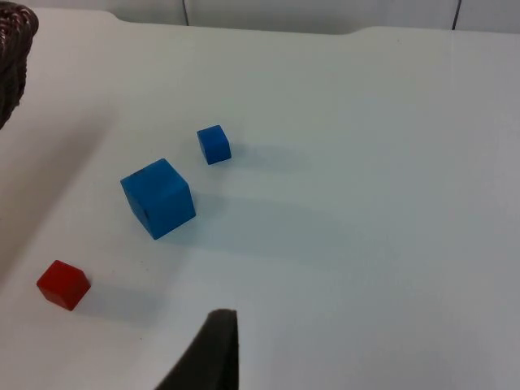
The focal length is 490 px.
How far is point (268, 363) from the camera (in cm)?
40.5
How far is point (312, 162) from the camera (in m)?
0.56
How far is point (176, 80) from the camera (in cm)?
67.2
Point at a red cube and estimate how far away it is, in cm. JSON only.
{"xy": [62, 284], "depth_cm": 43.6}
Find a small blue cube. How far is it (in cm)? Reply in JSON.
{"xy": [213, 144], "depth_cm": 54.5}
